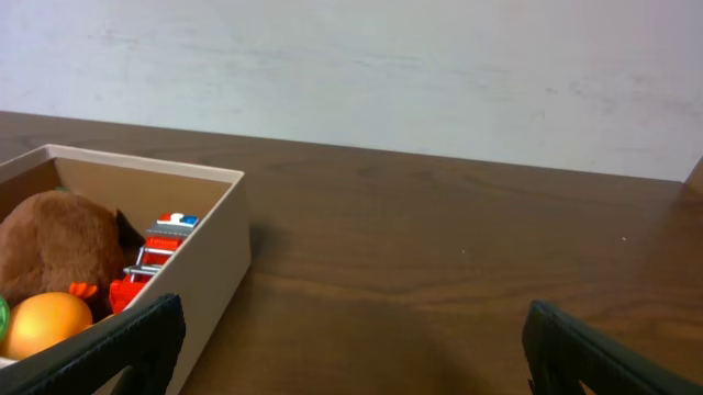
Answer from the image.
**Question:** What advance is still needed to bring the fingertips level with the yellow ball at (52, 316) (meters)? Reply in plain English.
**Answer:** Only counting the approach direction, the yellow ball at (52, 316) is forward of the fingertip plane by 0.093 m.

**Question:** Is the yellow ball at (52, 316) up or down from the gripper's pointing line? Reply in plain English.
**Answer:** In the gripper frame, pointing straight at the yellow ball at (52, 316) requires the gripper to move down.

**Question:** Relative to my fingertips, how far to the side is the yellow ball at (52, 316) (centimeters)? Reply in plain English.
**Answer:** The lateral offset of the yellow ball at (52, 316) from the gripper fingertips is 18.2 cm left.

